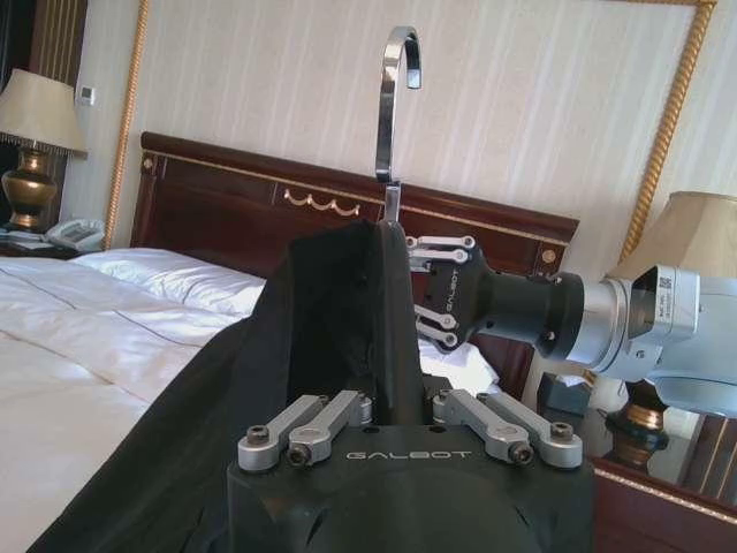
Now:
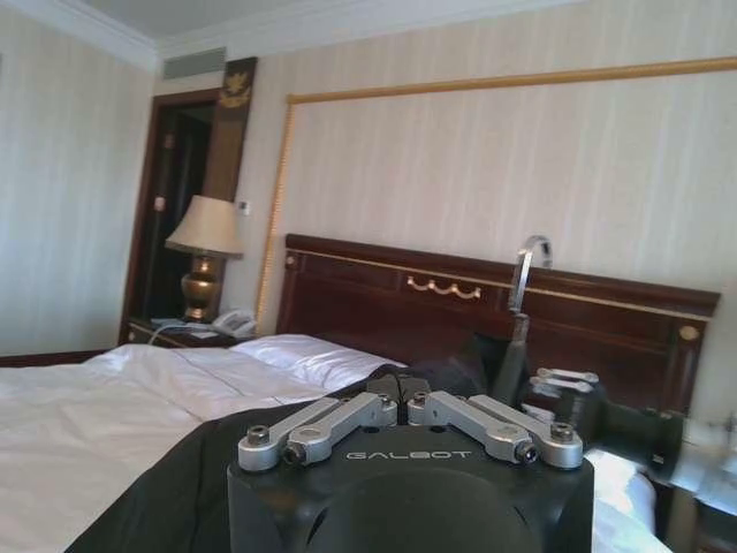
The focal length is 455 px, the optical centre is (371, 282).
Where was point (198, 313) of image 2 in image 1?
[28, 221]
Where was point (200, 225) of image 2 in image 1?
[26, 108]
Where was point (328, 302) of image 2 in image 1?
[194, 214]
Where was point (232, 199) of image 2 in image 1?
[70, 83]
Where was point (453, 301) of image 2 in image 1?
[331, 218]
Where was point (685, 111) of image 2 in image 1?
[569, 37]
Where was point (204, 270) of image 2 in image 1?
[34, 167]
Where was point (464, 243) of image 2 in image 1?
[346, 157]
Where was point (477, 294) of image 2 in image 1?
[356, 211]
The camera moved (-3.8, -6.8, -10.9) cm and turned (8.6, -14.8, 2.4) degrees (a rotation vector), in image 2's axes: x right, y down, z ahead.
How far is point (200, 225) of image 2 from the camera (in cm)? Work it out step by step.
In image 1: (26, 108)
Lens distortion: small
Without the rotation = (26, 108) rotated by (-8.6, 14.8, -2.4) degrees = (188, 210)
Disparity in y = 210 - 225 = -15 px
Pixels from centre = 210 - 282 = -72 px
Depth = (focal length * move down - pixels from centre * move ahead) / disparity = (455 * (-6.8) - (-72) * (-10.9)) / (-15) = (-3094 - 784.8) / (-15) = -3878.8 / (-15) = 258.6 cm
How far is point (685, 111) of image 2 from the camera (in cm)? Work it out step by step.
In image 1: (569, 37)
Lens distortion: small
Without the rotation = (569, 37) rotated by (-8.6, 14.8, -2.4) degrees = (697, 78)
Disparity in y = 78 - 111 = -33 px
Pixels from centre = 78 - 282 = -204 px
Depth = (focal length * move down - pixels from centre * move ahead) / disparity = (455 * (-6.8) - (-204) * (-10.9)) / (-33) = (-3094 - 2223.6) / (-33) = -5317.6 / (-33) = 161.1 cm
